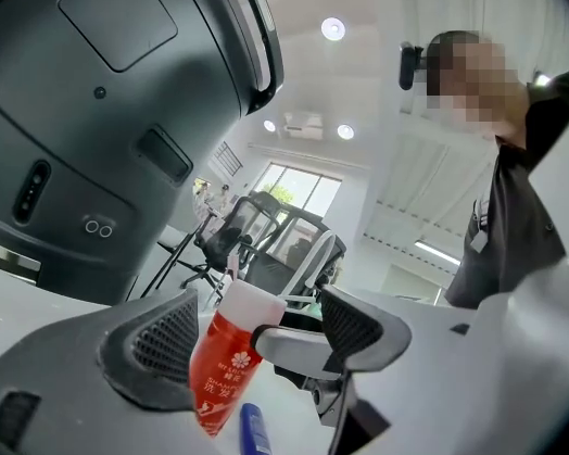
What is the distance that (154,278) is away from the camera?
72.9 cm

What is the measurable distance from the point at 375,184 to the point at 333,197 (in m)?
3.037

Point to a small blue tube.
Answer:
(255,439)

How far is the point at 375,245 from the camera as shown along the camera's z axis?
441.6 centimetres

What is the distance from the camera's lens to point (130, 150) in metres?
0.157

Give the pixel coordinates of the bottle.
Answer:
(227, 364)

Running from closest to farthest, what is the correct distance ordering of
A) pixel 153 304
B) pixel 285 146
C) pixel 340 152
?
1. pixel 153 304
2. pixel 340 152
3. pixel 285 146

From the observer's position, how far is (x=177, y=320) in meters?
0.080

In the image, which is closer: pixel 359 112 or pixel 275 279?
pixel 275 279

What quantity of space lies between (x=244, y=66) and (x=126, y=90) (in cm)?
25.4

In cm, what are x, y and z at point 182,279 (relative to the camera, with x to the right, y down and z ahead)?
(-93.1, 51.1, 134.6)

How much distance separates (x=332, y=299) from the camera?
10.6 centimetres

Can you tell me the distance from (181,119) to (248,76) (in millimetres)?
199

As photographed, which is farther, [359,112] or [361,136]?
[361,136]

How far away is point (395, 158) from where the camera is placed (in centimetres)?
187.6

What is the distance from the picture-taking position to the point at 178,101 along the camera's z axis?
7.16 inches

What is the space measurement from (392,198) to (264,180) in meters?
5.012

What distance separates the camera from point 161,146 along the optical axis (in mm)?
197

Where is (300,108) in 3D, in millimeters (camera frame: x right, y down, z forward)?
(584, -3658, 4345)
